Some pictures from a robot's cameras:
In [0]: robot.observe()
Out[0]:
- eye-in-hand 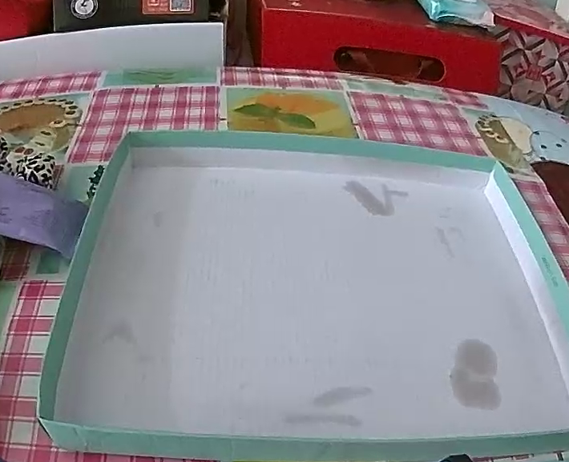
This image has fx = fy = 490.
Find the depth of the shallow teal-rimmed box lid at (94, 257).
27.2cm

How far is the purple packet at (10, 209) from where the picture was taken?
26.8cm

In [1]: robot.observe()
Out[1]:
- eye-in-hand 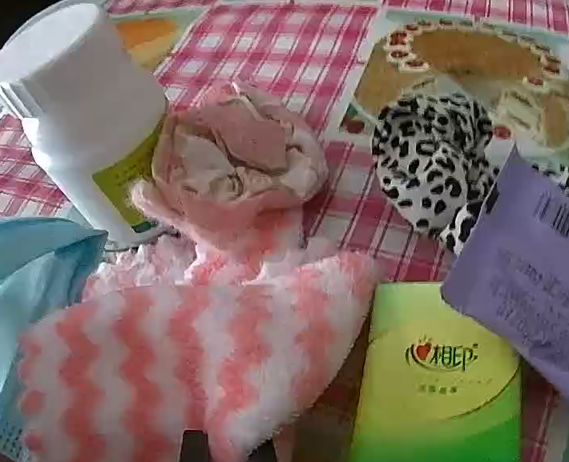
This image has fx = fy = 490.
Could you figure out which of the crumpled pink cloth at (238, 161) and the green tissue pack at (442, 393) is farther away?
The crumpled pink cloth

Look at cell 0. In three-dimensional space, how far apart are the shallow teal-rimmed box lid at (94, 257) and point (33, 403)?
9.4cm

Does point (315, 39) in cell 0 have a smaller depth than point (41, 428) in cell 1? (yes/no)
No

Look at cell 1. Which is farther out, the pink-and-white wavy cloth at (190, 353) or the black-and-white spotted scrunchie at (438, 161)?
The black-and-white spotted scrunchie

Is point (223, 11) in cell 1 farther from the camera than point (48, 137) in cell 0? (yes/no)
No

